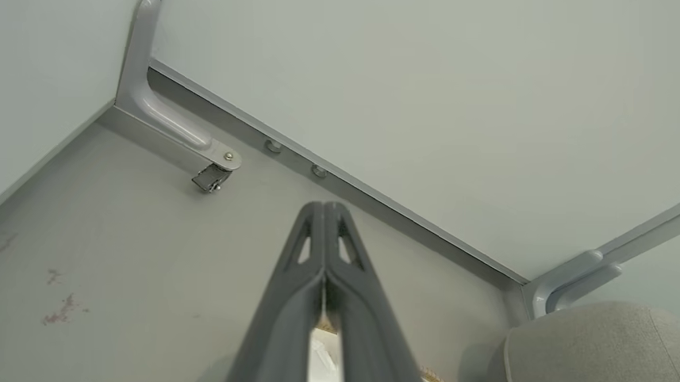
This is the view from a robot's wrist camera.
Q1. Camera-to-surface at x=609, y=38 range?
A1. ~560 mm.

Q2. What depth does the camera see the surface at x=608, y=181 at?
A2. ~719 mm.

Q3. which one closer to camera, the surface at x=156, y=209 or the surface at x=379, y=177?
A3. The surface at x=156, y=209.

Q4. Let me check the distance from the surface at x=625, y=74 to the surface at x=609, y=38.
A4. ~67 mm.

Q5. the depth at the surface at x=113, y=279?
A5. ~486 mm.

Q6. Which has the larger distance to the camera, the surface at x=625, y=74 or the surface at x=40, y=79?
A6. The surface at x=625, y=74.

